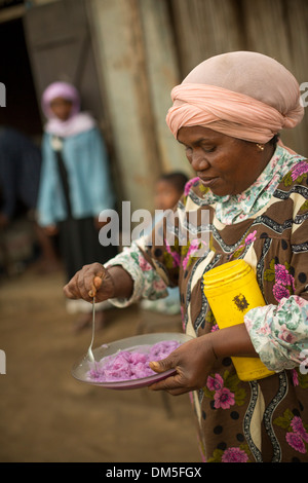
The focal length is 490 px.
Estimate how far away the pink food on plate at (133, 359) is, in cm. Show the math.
Edge pixels: (87, 375), (179, 342)
Real size ≈ 30.6 cm
Size in the image = √((179 - 87)² + (375 - 342)²) = 98 px
Distance from the camera = focal length × real size / size in the image = 490 × 30.6 / 98 = 153.0 cm
